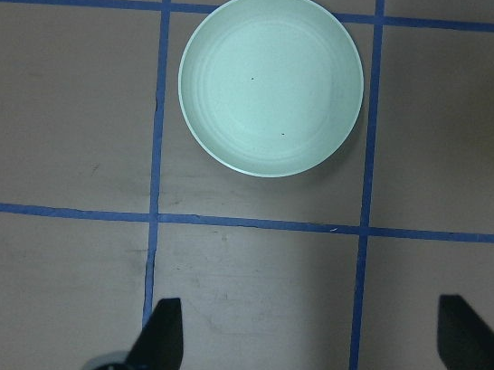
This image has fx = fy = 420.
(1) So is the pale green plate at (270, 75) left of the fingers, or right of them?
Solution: Left.
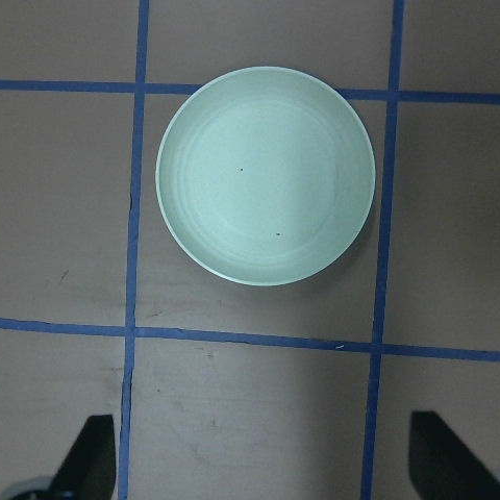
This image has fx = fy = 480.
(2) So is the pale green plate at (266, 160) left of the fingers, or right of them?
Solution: Right.
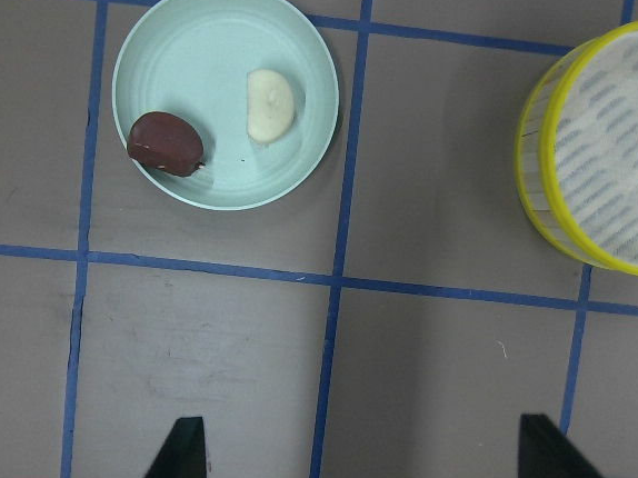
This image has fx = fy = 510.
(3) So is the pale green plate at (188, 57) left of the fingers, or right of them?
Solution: Left.
